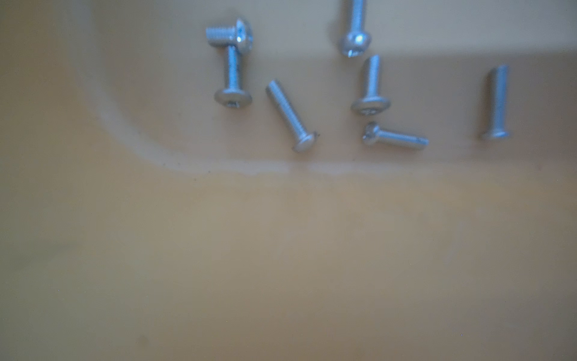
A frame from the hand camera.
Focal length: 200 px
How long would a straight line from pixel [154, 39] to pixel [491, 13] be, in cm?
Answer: Roughly 10.7 cm.
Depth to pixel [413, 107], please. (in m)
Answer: Approximately 0.070 m.
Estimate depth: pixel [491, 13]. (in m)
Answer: Estimated at 0.063 m.
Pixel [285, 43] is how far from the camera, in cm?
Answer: 6.6 cm from the camera.
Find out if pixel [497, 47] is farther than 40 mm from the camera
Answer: yes
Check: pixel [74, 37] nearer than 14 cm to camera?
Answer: yes
